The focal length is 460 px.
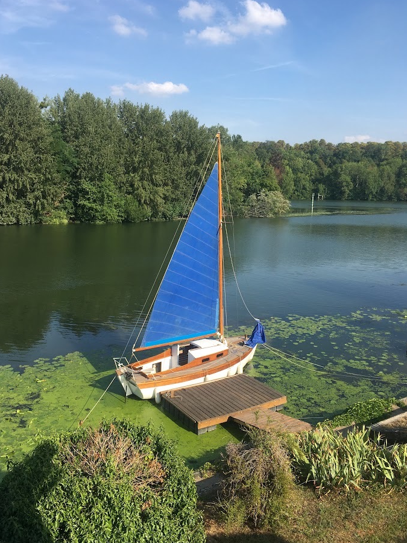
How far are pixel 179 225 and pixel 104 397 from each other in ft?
157

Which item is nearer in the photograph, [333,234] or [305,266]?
[305,266]

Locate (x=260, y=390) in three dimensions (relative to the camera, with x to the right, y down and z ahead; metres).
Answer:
(1.86, 3.88, 15.06)

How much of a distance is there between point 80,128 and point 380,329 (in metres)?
50.6

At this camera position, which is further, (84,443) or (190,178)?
(190,178)

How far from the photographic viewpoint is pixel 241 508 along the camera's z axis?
759 centimetres

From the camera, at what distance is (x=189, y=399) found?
14.5m

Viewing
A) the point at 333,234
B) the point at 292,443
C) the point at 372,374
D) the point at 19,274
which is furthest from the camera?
the point at 333,234

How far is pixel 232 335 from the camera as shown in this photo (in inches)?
835

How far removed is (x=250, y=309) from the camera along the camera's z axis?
25332mm

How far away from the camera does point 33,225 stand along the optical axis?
55.9 m

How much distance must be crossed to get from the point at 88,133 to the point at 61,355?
1903 inches

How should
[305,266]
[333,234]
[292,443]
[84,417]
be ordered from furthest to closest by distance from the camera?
[333,234] → [305,266] → [84,417] → [292,443]

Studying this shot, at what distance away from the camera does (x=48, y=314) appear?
23764 millimetres

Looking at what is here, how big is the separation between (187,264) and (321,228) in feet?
165

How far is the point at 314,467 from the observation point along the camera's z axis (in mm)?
8549

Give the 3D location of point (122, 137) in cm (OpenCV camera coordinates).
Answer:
(-1148, -1907, 6530)

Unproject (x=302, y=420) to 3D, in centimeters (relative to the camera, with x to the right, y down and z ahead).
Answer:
(303, 453, 1401)

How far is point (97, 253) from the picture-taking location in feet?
131

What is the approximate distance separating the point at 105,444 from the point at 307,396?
10856 millimetres

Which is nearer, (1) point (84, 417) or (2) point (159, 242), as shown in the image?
(1) point (84, 417)

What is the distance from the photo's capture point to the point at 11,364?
1756 centimetres

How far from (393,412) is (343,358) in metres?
5.75
